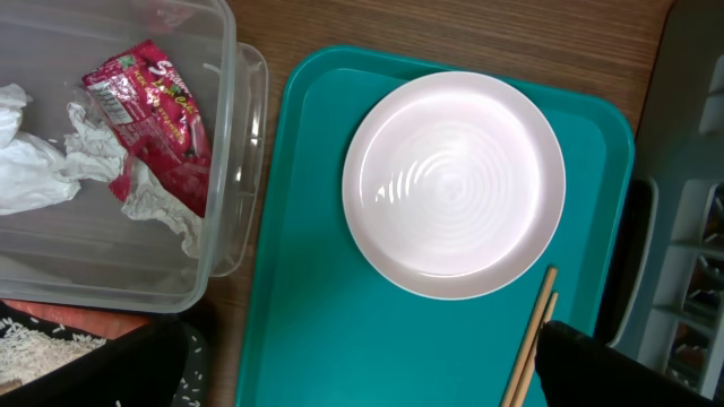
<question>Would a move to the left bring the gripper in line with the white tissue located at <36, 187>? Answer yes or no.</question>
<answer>yes</answer>
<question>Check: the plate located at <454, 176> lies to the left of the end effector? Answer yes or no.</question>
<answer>no</answer>
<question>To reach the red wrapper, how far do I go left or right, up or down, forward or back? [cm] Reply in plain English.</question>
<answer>Measured from the fingertips in the gripper frame, the red wrapper lies 16.7 centimetres to the left, 3.1 centimetres up and 20.9 centimetres forward.</answer>
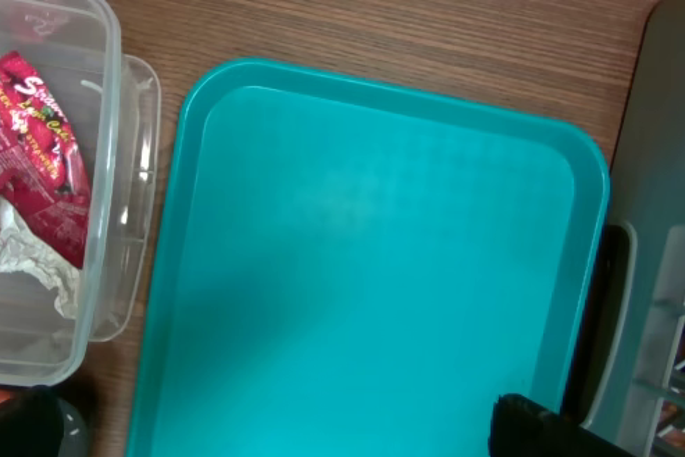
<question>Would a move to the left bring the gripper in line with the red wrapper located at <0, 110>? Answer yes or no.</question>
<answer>yes</answer>
